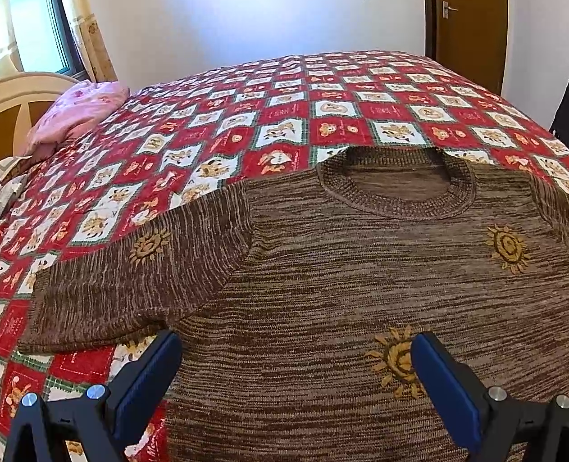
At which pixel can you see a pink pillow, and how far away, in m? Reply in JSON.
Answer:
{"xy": [76, 114], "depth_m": 0.850}

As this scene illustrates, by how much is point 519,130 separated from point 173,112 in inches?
32.60

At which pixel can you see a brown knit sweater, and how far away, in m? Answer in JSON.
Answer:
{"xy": [338, 285], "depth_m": 0.202}

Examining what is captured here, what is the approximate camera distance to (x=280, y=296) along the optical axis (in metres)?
0.202

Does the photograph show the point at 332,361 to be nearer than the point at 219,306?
Yes

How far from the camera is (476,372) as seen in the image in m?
0.132

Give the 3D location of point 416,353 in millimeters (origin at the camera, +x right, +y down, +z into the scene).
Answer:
(53, 49, 95)

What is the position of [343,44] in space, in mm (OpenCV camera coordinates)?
(432, -1449, 1745)

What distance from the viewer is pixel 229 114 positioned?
0.543m

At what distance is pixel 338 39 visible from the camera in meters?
1.719

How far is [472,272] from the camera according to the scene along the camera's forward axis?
7.38 inches

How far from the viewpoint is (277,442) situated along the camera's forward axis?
0.423ft

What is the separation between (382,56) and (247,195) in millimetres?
961

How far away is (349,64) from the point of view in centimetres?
80.7

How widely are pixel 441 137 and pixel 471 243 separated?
0.229 m

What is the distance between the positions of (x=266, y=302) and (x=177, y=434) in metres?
0.117

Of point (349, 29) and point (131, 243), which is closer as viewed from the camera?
point (131, 243)

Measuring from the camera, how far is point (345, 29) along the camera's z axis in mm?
1652

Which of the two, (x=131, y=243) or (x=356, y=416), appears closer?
(x=356, y=416)
